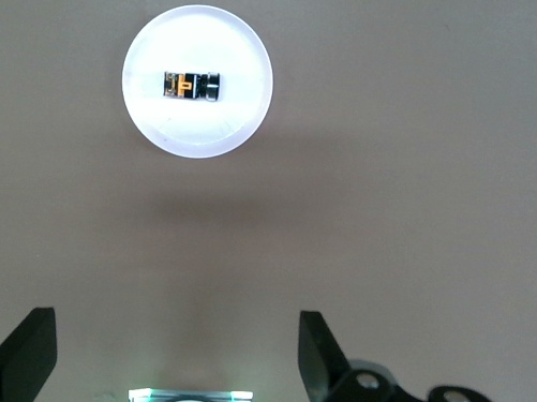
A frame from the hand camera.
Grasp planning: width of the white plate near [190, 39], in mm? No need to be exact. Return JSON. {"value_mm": 185}
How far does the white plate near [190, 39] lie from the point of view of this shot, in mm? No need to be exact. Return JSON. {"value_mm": 510}
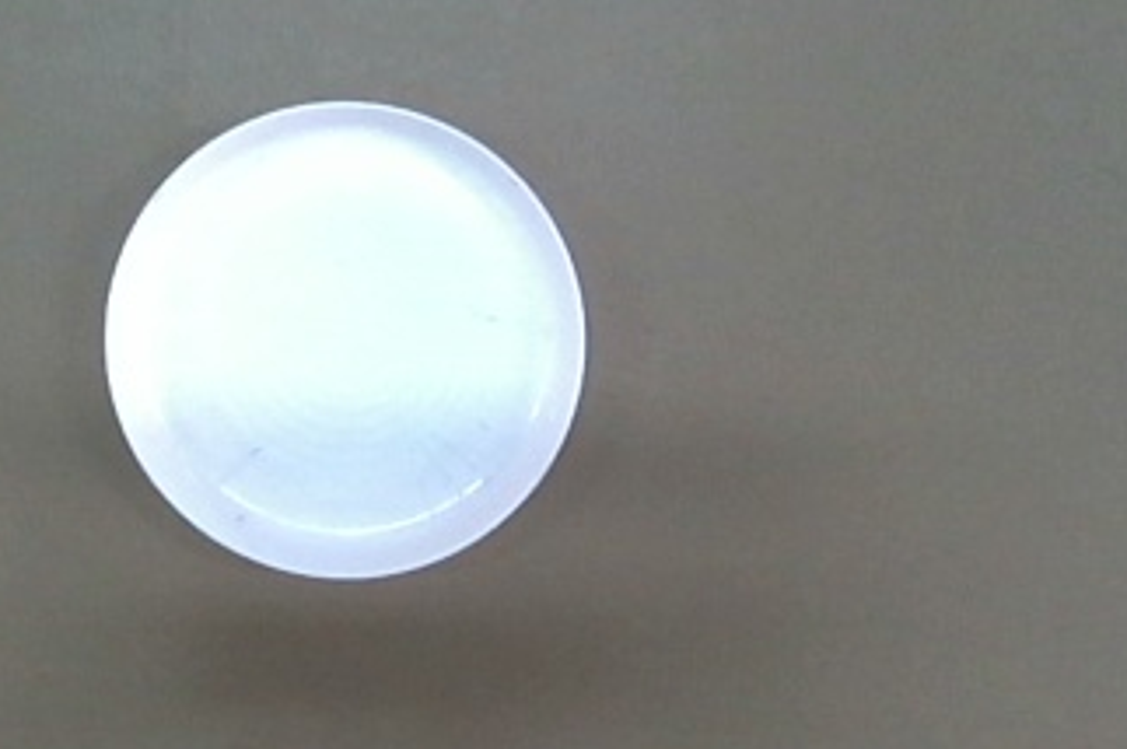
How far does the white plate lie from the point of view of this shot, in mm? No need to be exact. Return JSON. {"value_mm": 538}
